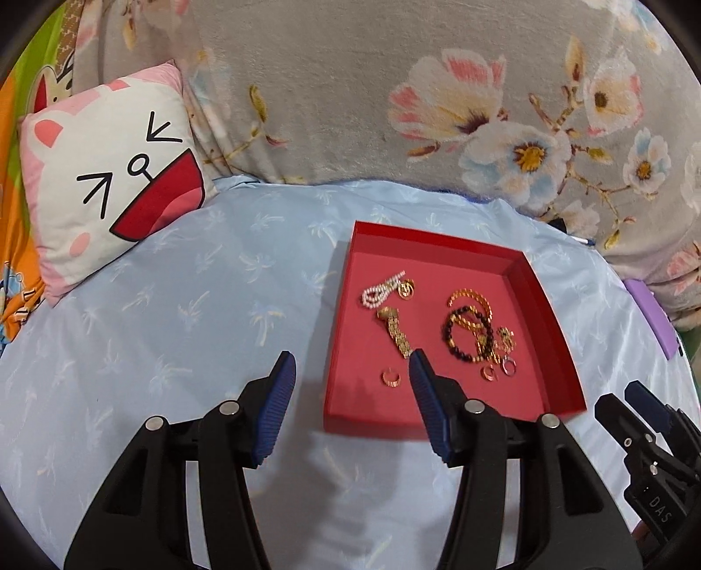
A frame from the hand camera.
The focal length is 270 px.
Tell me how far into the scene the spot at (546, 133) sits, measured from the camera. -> 31.0 centimeters
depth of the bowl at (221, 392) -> not found
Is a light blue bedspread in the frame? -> yes
